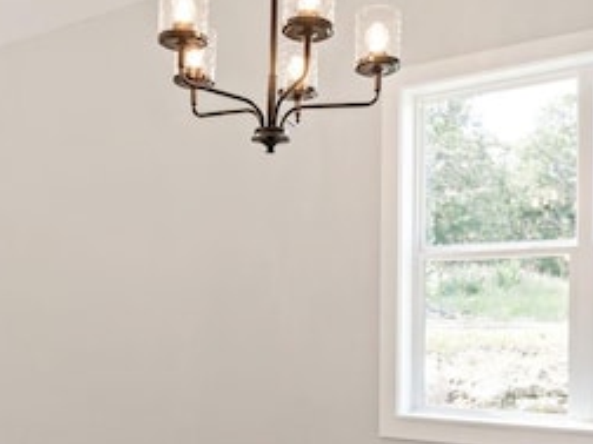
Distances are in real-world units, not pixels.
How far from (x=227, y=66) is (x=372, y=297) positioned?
58.0 inches

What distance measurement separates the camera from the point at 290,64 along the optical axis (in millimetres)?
2726

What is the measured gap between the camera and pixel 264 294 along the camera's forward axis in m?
3.99

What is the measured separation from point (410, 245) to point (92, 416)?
7.18 feet

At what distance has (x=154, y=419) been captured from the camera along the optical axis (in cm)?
429

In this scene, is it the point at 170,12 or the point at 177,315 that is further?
the point at 177,315

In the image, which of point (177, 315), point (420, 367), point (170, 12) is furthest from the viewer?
point (177, 315)

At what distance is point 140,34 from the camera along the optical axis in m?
4.61

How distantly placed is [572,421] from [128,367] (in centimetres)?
241

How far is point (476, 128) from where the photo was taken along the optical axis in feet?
12.0

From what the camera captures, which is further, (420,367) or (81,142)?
(81,142)

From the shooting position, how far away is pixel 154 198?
444 cm

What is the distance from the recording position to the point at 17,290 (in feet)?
16.5

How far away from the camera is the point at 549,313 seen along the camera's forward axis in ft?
11.0

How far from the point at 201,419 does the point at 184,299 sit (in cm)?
65

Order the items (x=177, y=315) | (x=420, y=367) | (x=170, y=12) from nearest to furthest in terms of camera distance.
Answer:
(x=170, y=12) < (x=420, y=367) < (x=177, y=315)

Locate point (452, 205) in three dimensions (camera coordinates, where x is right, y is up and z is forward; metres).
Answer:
(0.70, 0.06, 3.66)

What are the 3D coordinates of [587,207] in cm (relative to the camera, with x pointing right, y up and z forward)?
(116, 4, 330)

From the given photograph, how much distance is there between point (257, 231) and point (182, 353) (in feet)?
2.64

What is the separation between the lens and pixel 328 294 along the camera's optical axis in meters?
3.79

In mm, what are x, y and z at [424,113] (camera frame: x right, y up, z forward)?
(578, 477, 3771)

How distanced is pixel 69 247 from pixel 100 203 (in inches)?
14.3

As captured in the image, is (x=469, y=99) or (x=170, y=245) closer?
(x=469, y=99)
